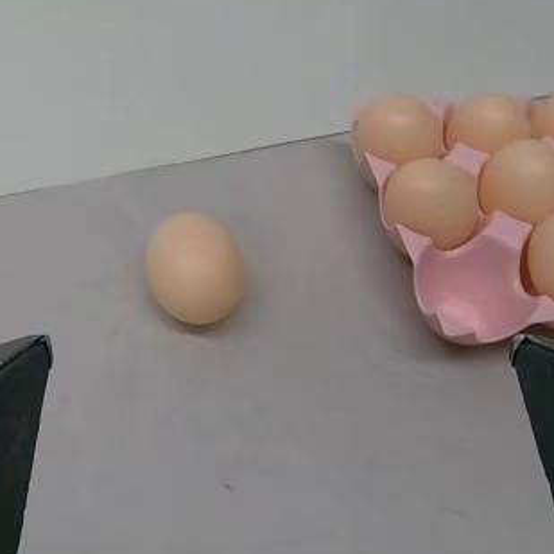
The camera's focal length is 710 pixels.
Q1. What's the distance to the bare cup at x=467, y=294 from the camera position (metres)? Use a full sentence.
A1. The picture puts the bare cup at x=467, y=294 at a depth of 0.301 meters.

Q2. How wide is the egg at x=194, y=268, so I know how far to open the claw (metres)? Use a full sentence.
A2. In reality, the egg at x=194, y=268 is 0.044 meters wide.

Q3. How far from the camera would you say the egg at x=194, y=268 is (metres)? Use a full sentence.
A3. In this image, the depth of the egg at x=194, y=268 is roughly 0.275 meters.

